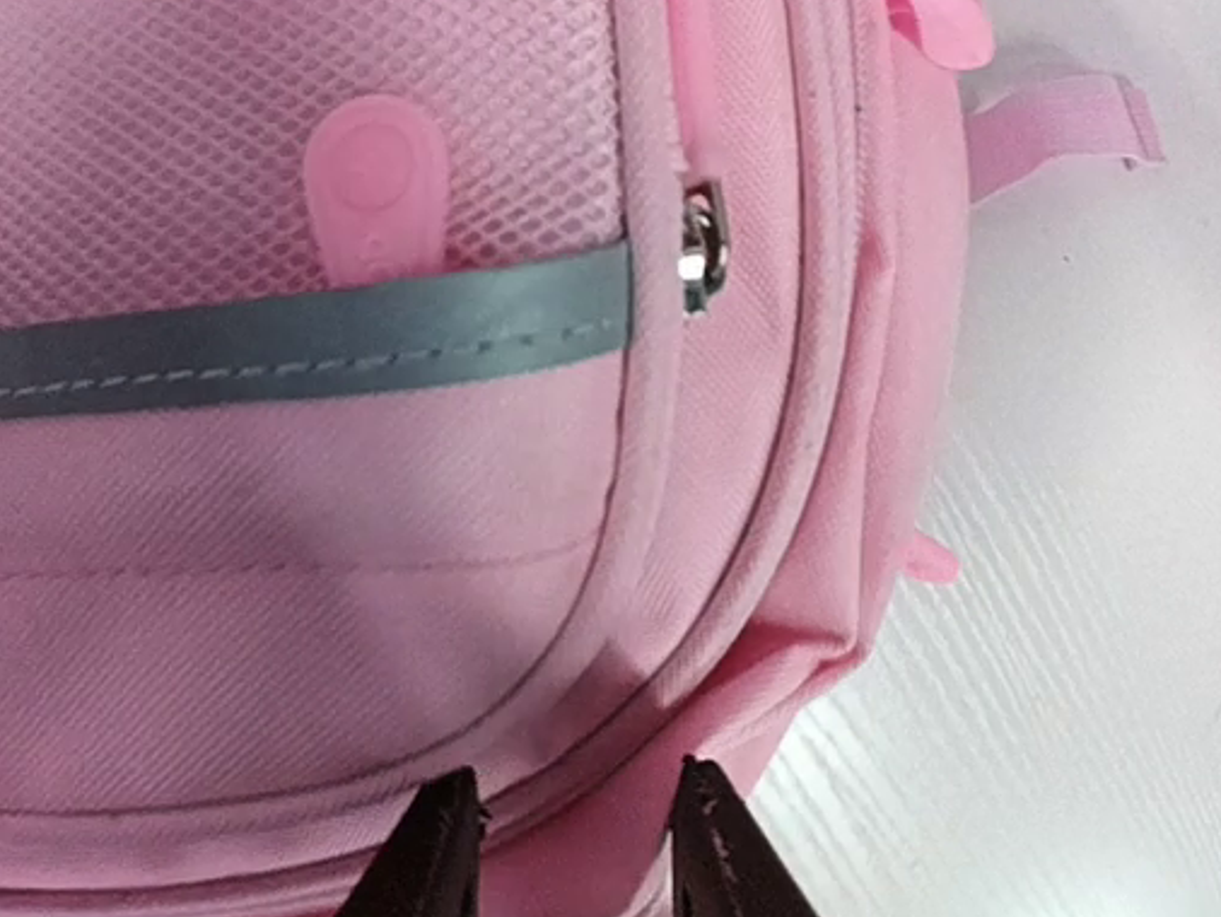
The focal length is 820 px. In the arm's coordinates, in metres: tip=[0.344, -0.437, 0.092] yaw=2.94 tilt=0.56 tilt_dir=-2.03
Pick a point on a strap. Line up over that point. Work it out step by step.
Strap: at (1084, 112)
Going straight down, the gripper lands at: (580, 770)
Gap right in the image ≈ 0.162 m
Gap up in the image ≈ 0.138 m
Image right, in the arm's axes = (cos(yaw), sin(yaw)) = (cos(2.94), sin(2.94)) = (-0.980, 0.200)
Image up, in the arm's axes = (-sin(yaw), cos(yaw)) = (-0.200, -0.980)
Move = gap right × image right + gap up × image up = 0.162 × (-0.980, 0.200) + 0.138 × (-0.200, -0.980) = (-0.186, -0.103) m
New position = tip + move = (0.344, -0.437) + (-0.186, -0.103) = (0.158, -0.540) m
Length of the move = √((-0.186)² + (-0.103)²) = 0.213 m
Lined up before moving (within 0.02 m)? 0.213 ≥ 0.02, so no
